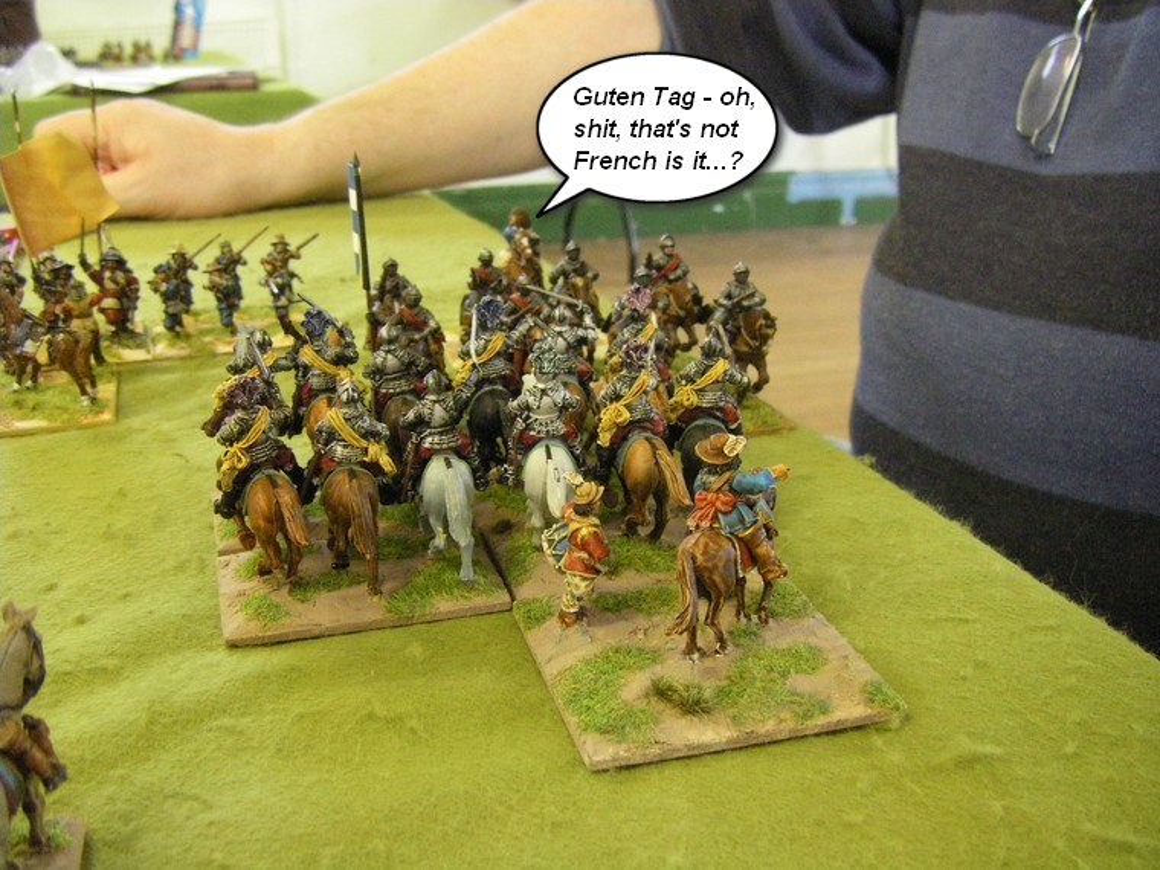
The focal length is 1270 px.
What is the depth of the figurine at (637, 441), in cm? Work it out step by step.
Edges: (622, 352), (666, 526)
Actual size ≈ 4.4 cm
Size in the image = √((666 - 622)² + (526 - 352)²) = 179 px
Depth = focal length × actual size / size in the image = 1270 × 4.4 / 179 = 31.2 cm
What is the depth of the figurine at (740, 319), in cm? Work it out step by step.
Edges: (739, 262), (758, 392)
Actual size ≈ 4.0 cm
Size in the image = √((758 - 739)² + (392 - 262)²) = 131 px
Depth = focal length × actual size / size in the image = 1270 × 4.0 / 131 = 38.8 cm
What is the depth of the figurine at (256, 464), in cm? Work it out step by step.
Edges: (242, 373), (268, 576)
Actual size ≈ 4.6 cm
Size in the image = √((268 - 242)² + (576 - 373)²) = 205 px
Depth = focal length × actual size / size in the image = 1270 × 4.6 / 205 = 28.5 cm
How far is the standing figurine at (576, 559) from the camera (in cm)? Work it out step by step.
Edges: (568, 474), (584, 619)
Actual size ≈ 3.0 cm
Size in the image = √((584 - 568)² + (619 - 474)²) = 146 px
Depth = focal length × actual size / size in the image = 1270 × 3.0 / 146 = 26.1 cm
